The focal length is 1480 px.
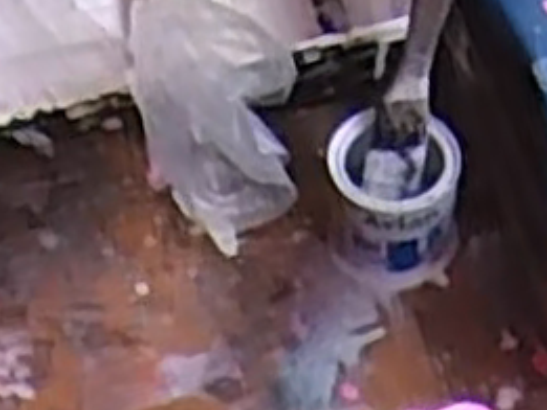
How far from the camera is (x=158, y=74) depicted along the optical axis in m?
0.57

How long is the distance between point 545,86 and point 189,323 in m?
0.19

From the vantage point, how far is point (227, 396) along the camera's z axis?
0.64 metres

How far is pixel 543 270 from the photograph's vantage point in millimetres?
651

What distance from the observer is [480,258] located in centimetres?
67.2

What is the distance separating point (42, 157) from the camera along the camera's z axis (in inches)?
28.05

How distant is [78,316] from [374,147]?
0.15 m

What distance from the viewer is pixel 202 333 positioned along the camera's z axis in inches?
25.70

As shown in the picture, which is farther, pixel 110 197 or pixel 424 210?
pixel 110 197

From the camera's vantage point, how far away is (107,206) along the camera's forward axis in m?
0.70

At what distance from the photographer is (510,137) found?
66.2cm

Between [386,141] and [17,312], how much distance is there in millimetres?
180

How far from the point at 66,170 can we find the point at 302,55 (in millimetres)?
131

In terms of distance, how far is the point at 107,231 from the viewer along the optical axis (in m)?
0.69

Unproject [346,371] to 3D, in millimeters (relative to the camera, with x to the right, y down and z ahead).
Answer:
(32, 72, 642)

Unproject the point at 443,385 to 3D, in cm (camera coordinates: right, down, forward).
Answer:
(7.3, 7.9, 63.6)

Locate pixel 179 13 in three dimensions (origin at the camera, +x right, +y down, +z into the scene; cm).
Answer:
(-3.6, -7.4, 57.5)

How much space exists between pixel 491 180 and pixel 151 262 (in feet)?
0.52

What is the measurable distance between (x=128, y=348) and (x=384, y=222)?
12.5 centimetres
